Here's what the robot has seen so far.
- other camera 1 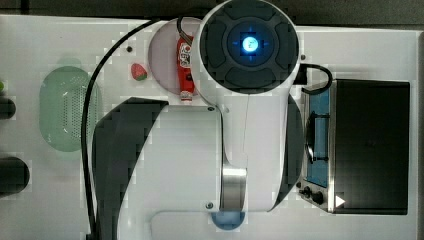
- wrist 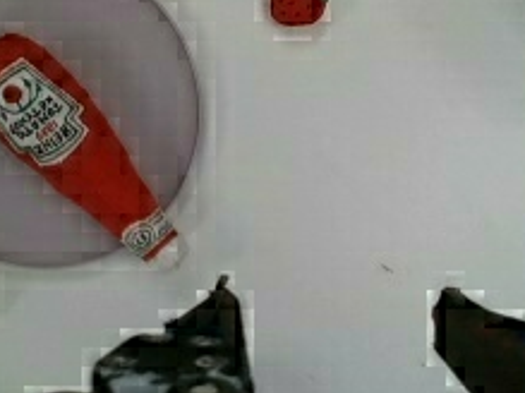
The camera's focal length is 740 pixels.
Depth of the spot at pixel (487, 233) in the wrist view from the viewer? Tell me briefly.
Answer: 602 mm.
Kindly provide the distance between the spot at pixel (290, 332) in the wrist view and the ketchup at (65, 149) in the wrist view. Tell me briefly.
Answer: About 225 mm.
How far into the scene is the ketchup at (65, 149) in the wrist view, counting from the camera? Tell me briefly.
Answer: It's about 500 mm away.
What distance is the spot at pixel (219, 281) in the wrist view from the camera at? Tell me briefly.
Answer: I'd say 575 mm.
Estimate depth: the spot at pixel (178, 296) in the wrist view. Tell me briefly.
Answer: The camera is 580 mm from the spot at pixel (178, 296) in the wrist view.
